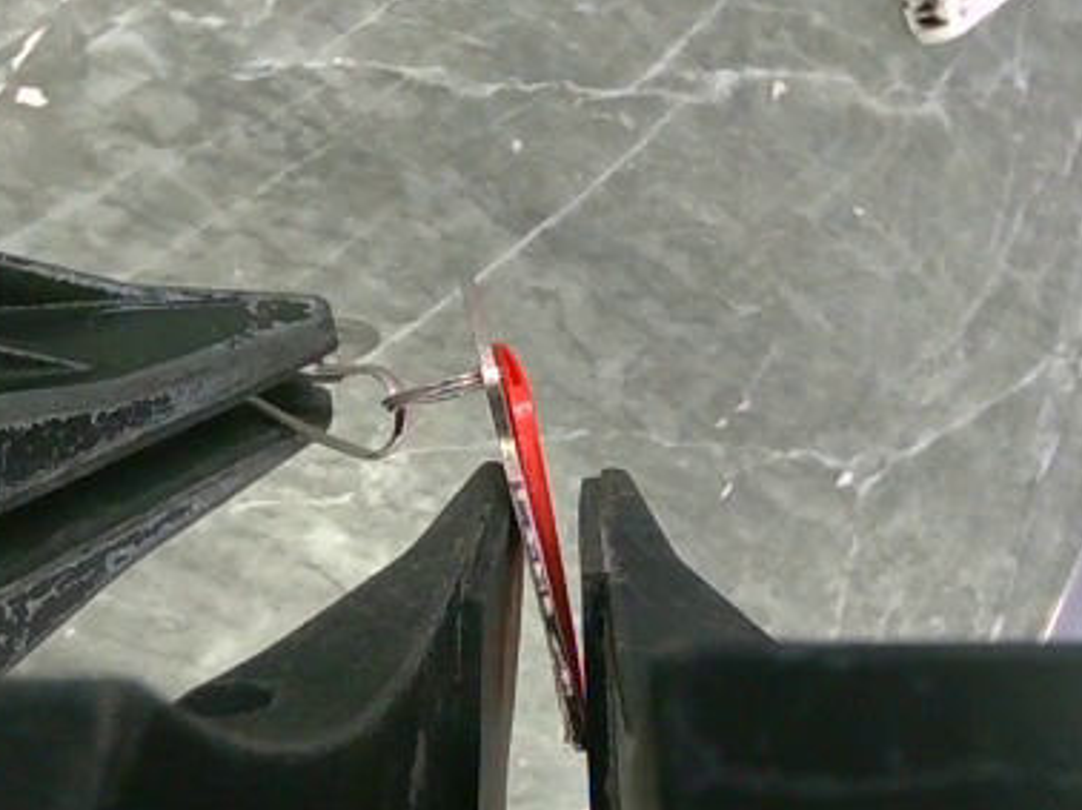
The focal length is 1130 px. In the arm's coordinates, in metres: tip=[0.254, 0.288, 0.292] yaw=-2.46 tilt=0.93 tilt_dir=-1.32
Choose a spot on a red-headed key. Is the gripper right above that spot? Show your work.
Red-headed key: at (528, 459)
Going straight down, the gripper lands at: (187, 346)
Offset right in the image ≈ -0.015 m, ignoring height (the point only appears right of the landing spot because of the viewpoint)
Offset up in the image ≈ 0.006 m, ignoring height (the point only appears below the landing spot because of the viewpoint)
Image right, in the arm's axes = (cos(yaw), sin(yaw)) = (cos(-2.46), sin(-2.46)) = (-0.777, -0.630)
Image up, in the arm's axes = (-sin(yaw), cos(yaw)) = (0.630, -0.777)
Move = offset right × image right + offset up × image up = -0.015 × (-0.777, -0.630) + 0.006 × (0.630, -0.777) = (0.015, 0.005) m
New position = tip + move = (0.254, 0.288) + (0.015, 0.005) = (0.269, 0.293) m
Length of the move = √(0.015² + 0.005²) = 0.016 m
Lined up (within 0.02 m)? 0.016 < 0.02, so yes
